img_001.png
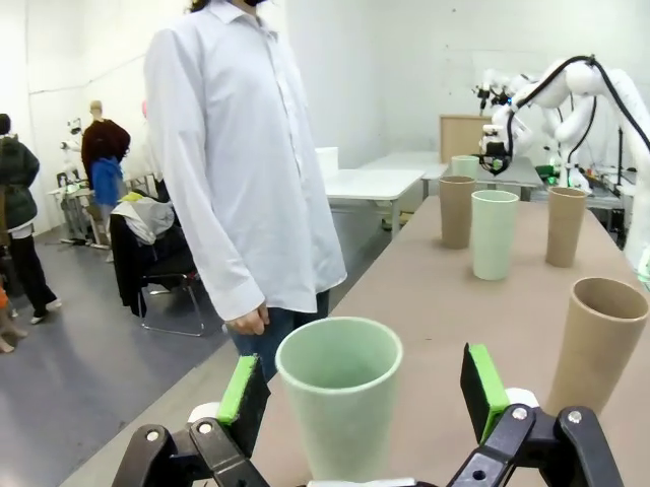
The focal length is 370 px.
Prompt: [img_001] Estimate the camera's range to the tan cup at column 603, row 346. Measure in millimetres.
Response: 247 mm.

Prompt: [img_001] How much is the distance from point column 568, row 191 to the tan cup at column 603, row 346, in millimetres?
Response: 567 mm.

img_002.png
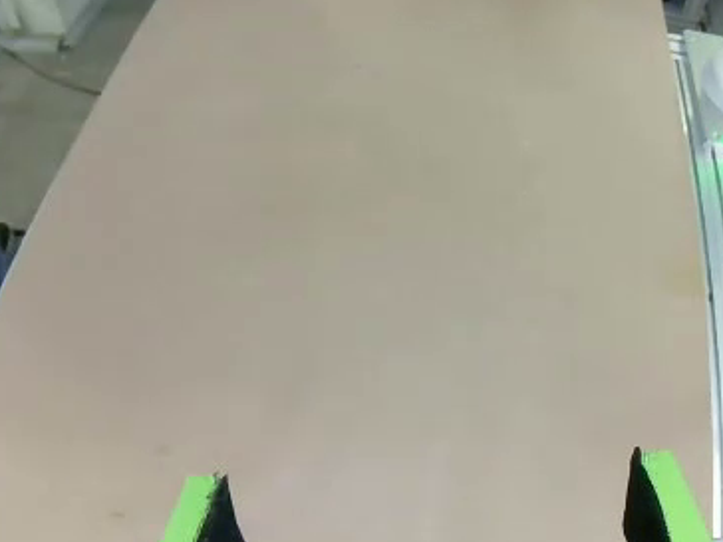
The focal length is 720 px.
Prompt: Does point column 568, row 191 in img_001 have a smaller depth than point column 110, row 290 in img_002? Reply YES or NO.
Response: NO.

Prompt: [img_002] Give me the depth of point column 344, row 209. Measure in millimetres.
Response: 622 mm.

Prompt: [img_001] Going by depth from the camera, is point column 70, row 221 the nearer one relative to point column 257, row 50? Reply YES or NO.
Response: NO.

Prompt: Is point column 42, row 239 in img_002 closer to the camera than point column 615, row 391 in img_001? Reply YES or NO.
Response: NO.

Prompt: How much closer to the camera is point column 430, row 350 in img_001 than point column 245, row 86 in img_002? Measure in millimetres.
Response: 220 mm.

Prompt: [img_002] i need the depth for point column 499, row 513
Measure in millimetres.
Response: 478 mm.

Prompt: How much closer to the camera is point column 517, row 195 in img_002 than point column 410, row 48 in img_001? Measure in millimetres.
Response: 2705 mm.

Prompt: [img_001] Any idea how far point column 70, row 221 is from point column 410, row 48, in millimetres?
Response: 4670 mm.

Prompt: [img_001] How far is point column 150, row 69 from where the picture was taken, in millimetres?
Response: 579 mm.

